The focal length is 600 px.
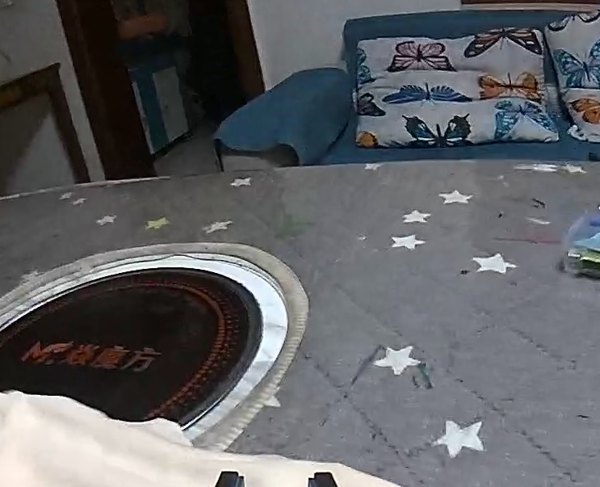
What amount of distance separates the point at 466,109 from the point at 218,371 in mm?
1557

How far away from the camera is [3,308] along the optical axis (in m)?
0.470

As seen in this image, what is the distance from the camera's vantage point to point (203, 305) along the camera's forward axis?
0.413 metres

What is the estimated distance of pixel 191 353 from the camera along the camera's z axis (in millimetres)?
361

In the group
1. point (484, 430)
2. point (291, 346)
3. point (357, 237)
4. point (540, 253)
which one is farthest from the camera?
point (357, 237)

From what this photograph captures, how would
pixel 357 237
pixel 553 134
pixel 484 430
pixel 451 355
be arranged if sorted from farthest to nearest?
1. pixel 553 134
2. pixel 357 237
3. pixel 451 355
4. pixel 484 430

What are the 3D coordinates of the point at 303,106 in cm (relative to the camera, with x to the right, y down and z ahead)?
(1.1, -37.1, 159.3)

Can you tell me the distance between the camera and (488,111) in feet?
5.592

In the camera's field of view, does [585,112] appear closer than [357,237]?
No

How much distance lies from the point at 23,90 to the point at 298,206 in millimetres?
2211

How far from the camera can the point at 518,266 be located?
0.382 m

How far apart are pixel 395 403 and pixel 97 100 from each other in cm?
257.2

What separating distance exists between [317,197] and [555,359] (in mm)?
304

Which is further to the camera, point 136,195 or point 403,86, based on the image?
point 403,86

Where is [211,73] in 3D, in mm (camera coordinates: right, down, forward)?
(-565, -1139, 3849)

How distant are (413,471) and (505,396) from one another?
6.5 centimetres

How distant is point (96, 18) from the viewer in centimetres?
252.1

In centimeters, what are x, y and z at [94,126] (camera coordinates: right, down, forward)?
(-92.0, -55.6, 260.4)

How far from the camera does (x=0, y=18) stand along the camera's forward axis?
8.071ft

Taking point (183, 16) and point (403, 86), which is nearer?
point (403, 86)

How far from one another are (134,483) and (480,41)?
6.147ft

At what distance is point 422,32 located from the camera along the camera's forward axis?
74.57 inches

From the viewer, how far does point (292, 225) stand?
504 millimetres
